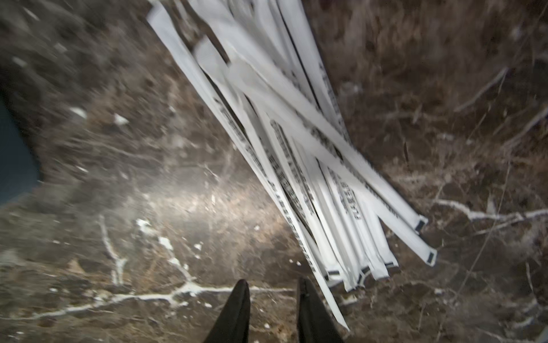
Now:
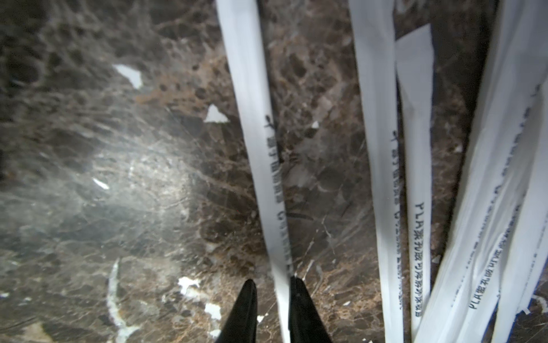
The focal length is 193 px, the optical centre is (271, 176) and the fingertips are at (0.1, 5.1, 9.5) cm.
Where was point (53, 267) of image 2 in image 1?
[73, 222]
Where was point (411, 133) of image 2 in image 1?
[227, 96]
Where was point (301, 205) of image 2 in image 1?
[187, 158]
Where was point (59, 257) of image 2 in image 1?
[74, 214]
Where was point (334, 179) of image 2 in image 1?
[199, 137]
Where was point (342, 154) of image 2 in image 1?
[196, 121]
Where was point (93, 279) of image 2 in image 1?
[93, 227]
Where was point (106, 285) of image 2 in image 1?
[100, 230]
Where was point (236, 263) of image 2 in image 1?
[165, 205]
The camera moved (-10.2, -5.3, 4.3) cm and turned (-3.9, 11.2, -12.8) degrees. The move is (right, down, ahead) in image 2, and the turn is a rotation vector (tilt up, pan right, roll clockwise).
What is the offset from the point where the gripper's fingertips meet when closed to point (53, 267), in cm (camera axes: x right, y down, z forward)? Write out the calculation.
Same point in image 1: (73, 222)
Lens distortion: small
With the camera's turn undone = (73, 222) rotated by (3.9, -11.2, 12.8) degrees = (-29, 157)
Disparity in y = 157 - 267 = -110 px
Pixels from centre = 157 - 176 = -19 px
Depth = (focal length * move down - pixels from centre * move ahead) / disparity = (193 * (-5.3) - (-19) * 4.3) / (-110) = (-1022.9 - (-81.7)) / (-110) = -941.2 / (-110) = 8.6 cm
Right of the camera ~ -9.8 cm
Down from the camera ~ 3.8 cm
From the fingertips = (right, down, depth) - fingertips = (-9.8, 3.8, 8.6) - (0.1, 5.1, 9.5) = (-9.9, -1.3, -0.9) cm
Between the fingers? no
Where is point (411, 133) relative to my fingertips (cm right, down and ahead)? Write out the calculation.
Same point in image 1: (227, 96)
Lens distortion: small
With the camera's turn undone = (227, 96) rotated by (3.9, -11.2, 12.8) degrees = (206, 62)
Disparity in x = 206 - 411 = -205 px
Pixels from centre = 206 - 271 = -65 px
Depth = (focal length * move right - pixels from centre * move ahead) / disparity = (193 * (-10.2) - (-65) * 4.3) / (-205) = (-1968.6 - (-279.5)) / (-205) = -1689.1 / (-205) = 8.2 cm
Right of the camera = (x - centre x) * depth / focal length = (411 - 271) * 8.2 / 193 = 5.9 cm
Down from the camera = (y - centre y) * depth / focal length = (133 - 176) * 8.2 / 193 = -1.8 cm
From the fingertips = (right, down, depth) - fingertips = (5.9, -1.8, 8.2) - (0.1, 5.1, 9.5) = (5.8, -6.9, -1.3) cm
Between the fingers? no
